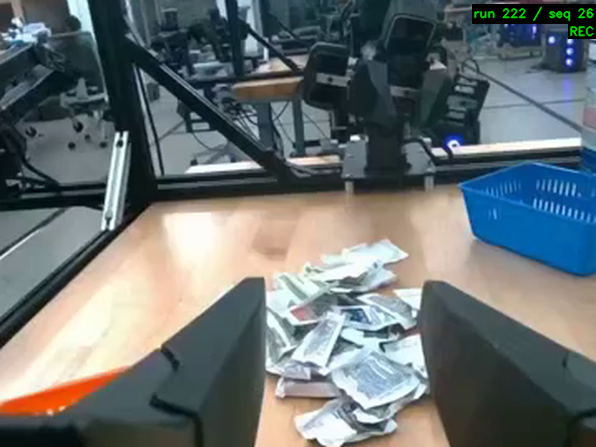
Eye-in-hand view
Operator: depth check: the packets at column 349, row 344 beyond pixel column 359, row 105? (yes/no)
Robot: No.
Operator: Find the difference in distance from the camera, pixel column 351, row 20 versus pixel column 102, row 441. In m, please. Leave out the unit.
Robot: 0.539
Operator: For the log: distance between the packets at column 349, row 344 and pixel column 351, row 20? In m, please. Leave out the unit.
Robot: 0.358
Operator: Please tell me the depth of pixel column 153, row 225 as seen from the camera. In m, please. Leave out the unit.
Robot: 0.702
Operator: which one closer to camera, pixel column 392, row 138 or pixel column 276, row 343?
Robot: pixel column 276, row 343
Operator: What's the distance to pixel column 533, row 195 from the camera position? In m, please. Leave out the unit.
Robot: 0.609
